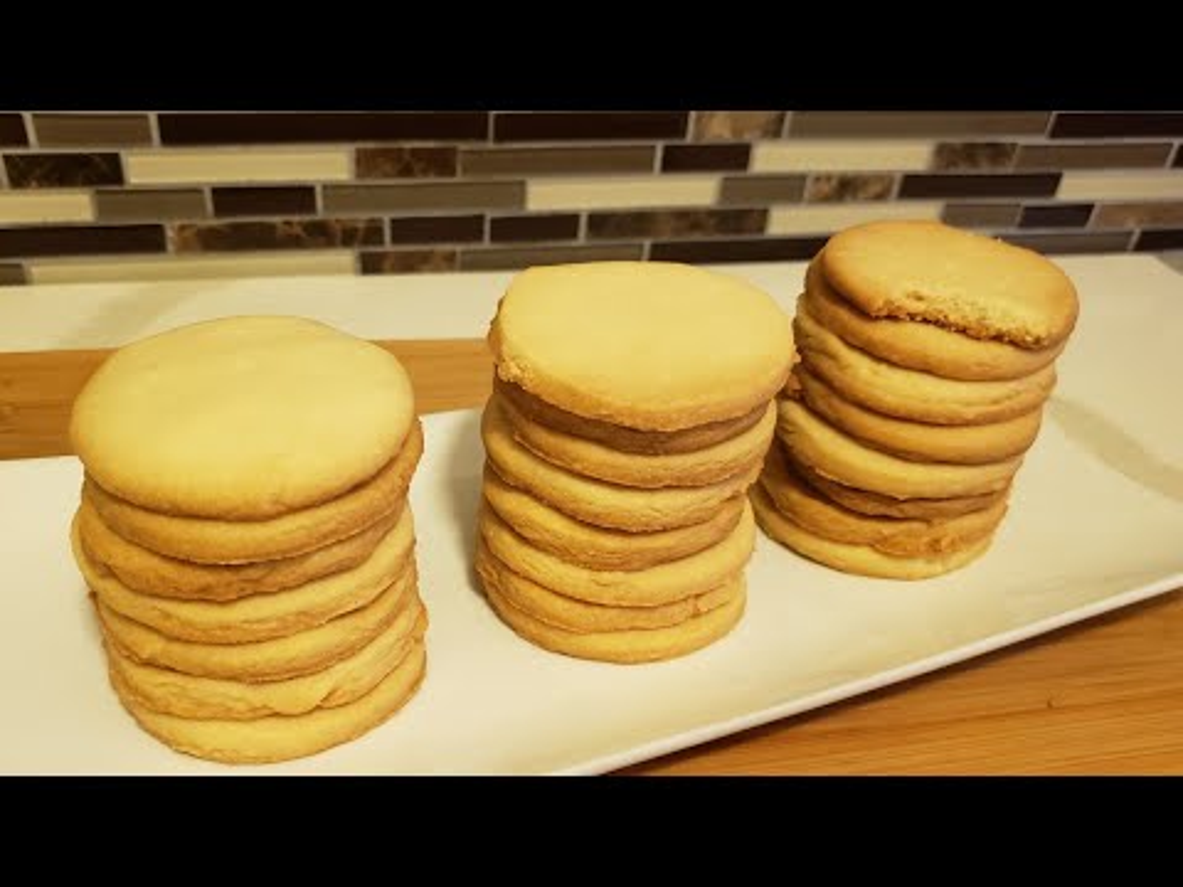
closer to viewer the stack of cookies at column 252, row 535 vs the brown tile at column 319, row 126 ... stack of cookies
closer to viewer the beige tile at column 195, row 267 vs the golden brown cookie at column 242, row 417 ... golden brown cookie
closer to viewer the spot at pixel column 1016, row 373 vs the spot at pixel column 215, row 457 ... spot at pixel column 215, row 457
